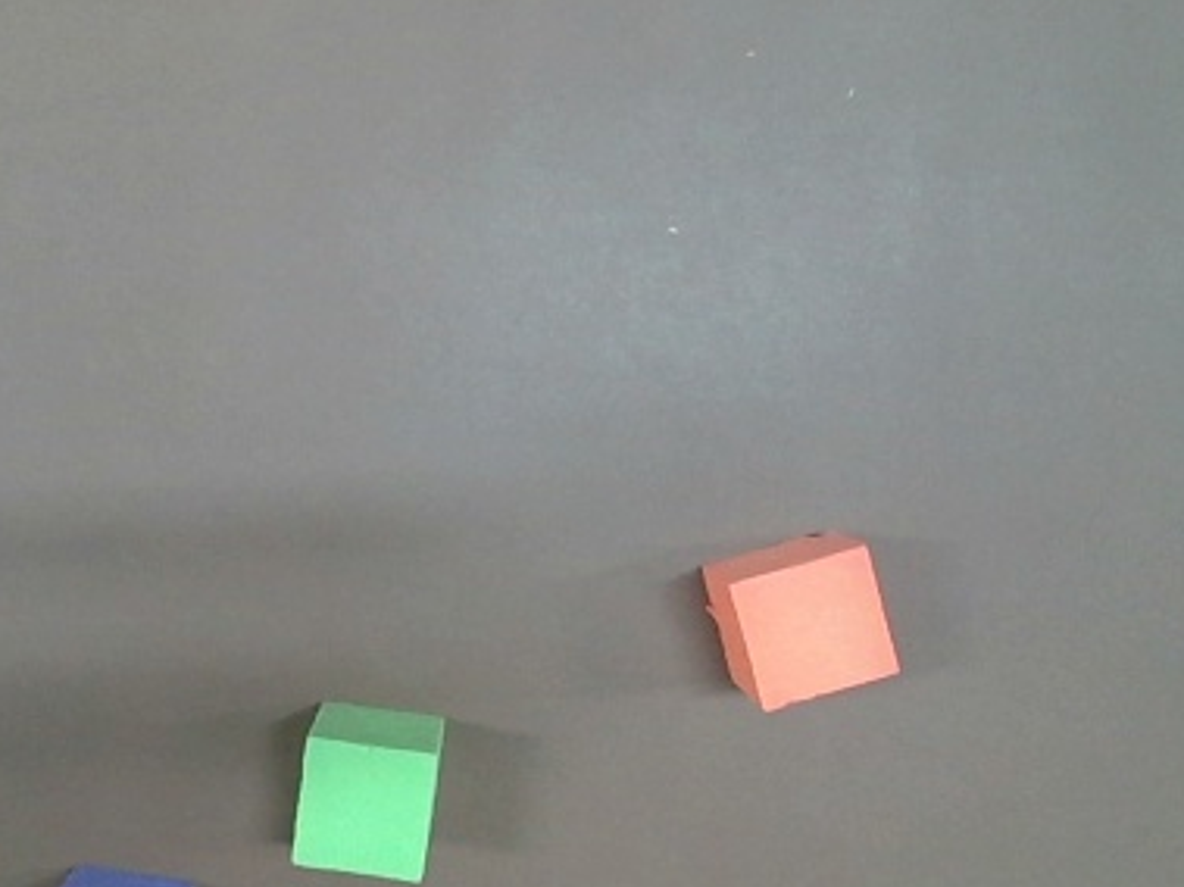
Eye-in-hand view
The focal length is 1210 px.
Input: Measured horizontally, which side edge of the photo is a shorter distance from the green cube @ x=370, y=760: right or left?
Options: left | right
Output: left
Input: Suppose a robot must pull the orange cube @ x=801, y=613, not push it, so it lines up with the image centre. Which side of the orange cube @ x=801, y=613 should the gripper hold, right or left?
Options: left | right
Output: left
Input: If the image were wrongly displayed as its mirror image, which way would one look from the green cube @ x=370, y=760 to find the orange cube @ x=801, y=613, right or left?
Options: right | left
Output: left
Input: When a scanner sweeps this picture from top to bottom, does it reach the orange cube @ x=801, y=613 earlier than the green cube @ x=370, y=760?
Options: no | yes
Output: yes
